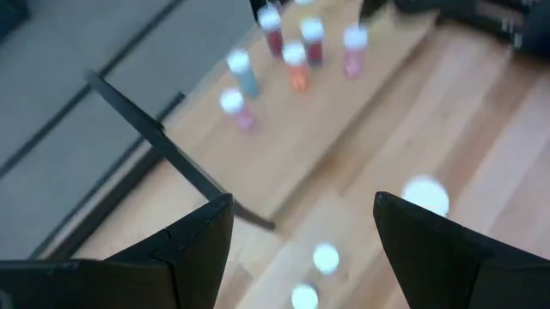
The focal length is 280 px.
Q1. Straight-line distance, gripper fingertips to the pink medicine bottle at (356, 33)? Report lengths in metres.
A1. about 0.275 m

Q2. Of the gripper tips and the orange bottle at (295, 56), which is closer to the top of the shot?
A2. the orange bottle at (295, 56)

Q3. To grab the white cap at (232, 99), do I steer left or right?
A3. left

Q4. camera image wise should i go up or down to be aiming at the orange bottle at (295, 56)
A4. up

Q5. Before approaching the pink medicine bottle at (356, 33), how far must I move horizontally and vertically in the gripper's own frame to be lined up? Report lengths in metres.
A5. right by 0.079 m, up by 0.081 m

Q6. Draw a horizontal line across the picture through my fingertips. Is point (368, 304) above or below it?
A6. below

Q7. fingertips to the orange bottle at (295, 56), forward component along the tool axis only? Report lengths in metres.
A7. about 0.246 m

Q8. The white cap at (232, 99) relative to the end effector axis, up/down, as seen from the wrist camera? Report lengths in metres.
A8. up by 0.009 m

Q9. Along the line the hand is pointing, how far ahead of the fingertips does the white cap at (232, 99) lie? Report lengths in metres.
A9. about 0.222 m

